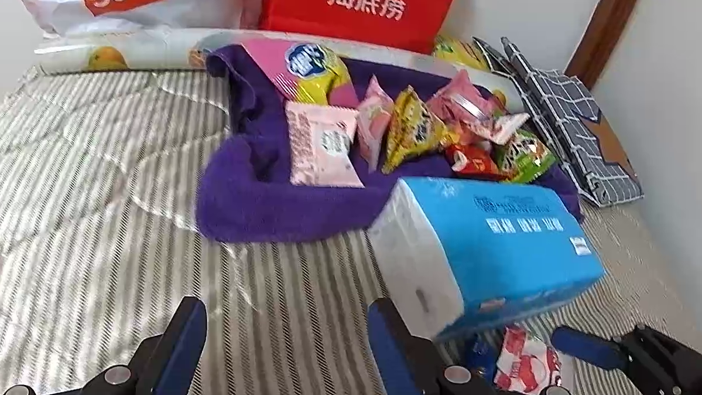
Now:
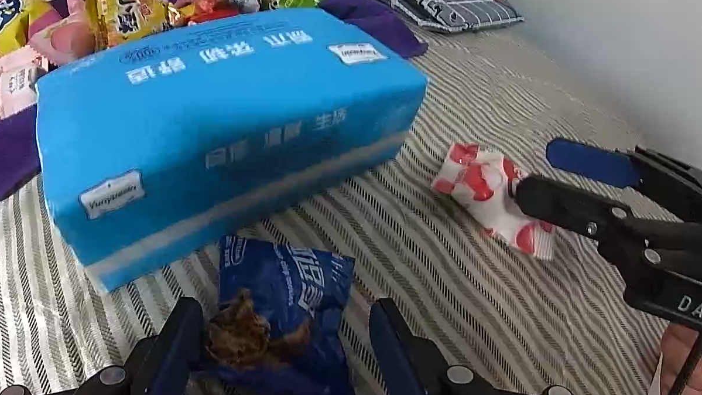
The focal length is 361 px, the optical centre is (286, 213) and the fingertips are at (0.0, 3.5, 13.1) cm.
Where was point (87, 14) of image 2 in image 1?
[392, 109]
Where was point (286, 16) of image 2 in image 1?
[546, 199]
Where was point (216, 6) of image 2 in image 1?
[471, 140]
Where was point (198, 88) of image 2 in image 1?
[524, 251]
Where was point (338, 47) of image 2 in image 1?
[573, 239]
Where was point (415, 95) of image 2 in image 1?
[597, 280]
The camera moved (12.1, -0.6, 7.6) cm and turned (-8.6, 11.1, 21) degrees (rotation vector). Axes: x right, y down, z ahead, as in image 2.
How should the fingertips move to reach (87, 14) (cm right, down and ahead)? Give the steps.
Same point in image 1: (392, 109)
Lens distortion: too large to triangulate
Estimated depth: about 17.4 cm
Right of the camera: about -12.4 cm
Down from the camera: about -12.3 cm
From the fingertips = (right, down, depth) - fingertips = (-12.4, -12.3, 17.4) - (0.0, 3.5, 13.1) = (-12.4, -15.8, 4.3) cm
Would closing now pinch that exact spot? no
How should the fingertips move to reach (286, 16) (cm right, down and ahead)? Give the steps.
Same point in image 1: (546, 199)
Lens distortion: too large to triangulate
Estimated depth: about 15.6 cm
Right of the camera: about 0.0 cm
Down from the camera: about -9.5 cm
From the fingertips = (right, down, depth) - fingertips = (0.0, -9.5, 15.6) - (0.0, 3.5, 13.1) = (0.0, -13.0, 2.5) cm
Would closing now pinch that exact spot? no
